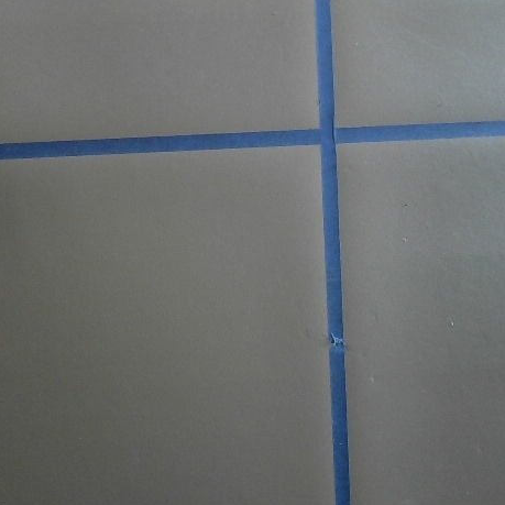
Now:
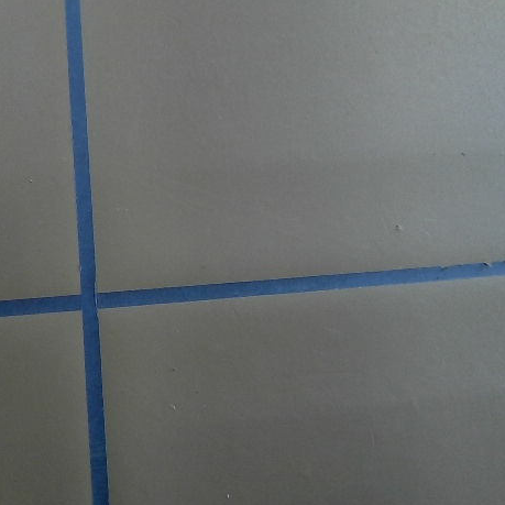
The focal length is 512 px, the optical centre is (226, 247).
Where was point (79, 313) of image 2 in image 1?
[318, 146]
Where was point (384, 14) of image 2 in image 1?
out of view
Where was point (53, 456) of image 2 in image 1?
[293, 278]
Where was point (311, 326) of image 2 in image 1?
out of view
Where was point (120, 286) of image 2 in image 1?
[357, 122]
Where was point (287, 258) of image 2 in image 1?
out of view
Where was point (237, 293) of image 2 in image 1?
[470, 133]
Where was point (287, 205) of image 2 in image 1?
out of view
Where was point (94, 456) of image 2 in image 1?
[329, 280]
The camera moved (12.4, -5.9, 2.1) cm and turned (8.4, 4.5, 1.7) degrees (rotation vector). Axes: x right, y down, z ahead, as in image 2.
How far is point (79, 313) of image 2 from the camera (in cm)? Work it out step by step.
In image 1: (318, 146)
Lens distortion: small
Without the rotation = (318, 146) rotated by (-8.4, -4.5, -1.7) degrees = (274, 221)
Disparity in x = 274 - 79 = 195 px
Pixels from centre = 274 - 226 = 48 px
Depth = (focal length * move right - pixels from centre * move ahead) / disparity = (512 * 12.4 - 48 * 2.1) / 195 = (6348.8 - 100.8) / 195 = 6248 / 195 = 32.0 cm
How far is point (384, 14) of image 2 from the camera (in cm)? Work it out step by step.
In image 1: out of view, so can't triangulate
Depth: about 36.0 cm
